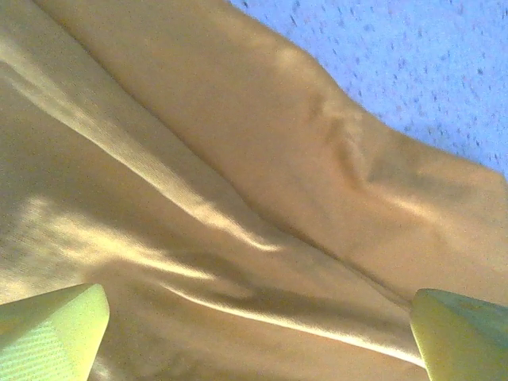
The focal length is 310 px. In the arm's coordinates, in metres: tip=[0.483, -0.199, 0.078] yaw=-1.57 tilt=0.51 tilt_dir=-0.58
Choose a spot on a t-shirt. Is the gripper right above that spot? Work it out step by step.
T-shirt: at (239, 198)
Where the gripper would land: (223, 255)
Error right in the picture ~ 0.008 m
Error up in the picture ~ 0.027 m
Picture right, in the arm's axes = (cos(yaw), sin(yaw)) = (cos(-1.57), sin(-1.57)) = (0.001, -1.000)
Picture up, in the arm's axes = (-sin(yaw), cos(yaw)) = (1.000, 0.001)
Move = error right * picture right + error up * picture up = 0.008 * (0.001, -1.000) + 0.027 * (1.000, 0.001) = (0.027, -0.008) m
Goal = tip + move = (0.483, -0.199) + (0.027, -0.008) = (0.510, -0.207) m
Length of the move = sqrt(0.027**2 + (-0.008)**2) = 0.028 m
Lined up (within 0.02 m)? 0.028 >= 0.02, so no
